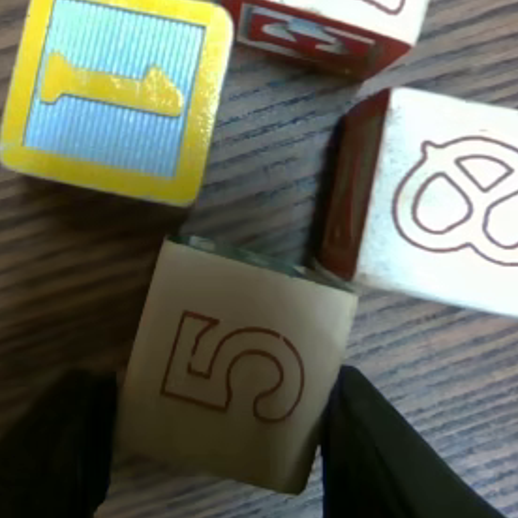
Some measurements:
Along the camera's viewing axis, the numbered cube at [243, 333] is 8.5 centimetres out.
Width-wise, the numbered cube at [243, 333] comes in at 2.8 centimetres.
